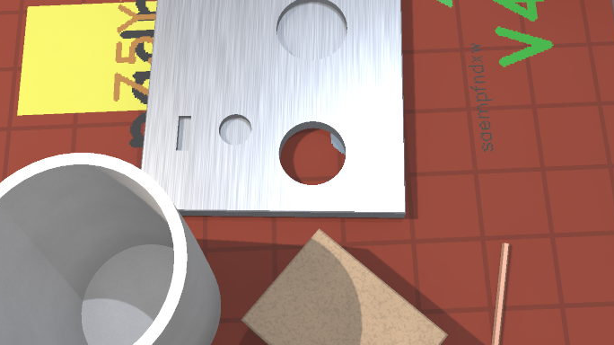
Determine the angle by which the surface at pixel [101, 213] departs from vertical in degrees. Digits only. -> 2
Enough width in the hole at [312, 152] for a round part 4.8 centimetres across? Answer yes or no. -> no
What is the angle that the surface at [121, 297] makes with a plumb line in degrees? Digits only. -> 90
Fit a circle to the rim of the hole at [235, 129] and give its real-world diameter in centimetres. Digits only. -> 1.5
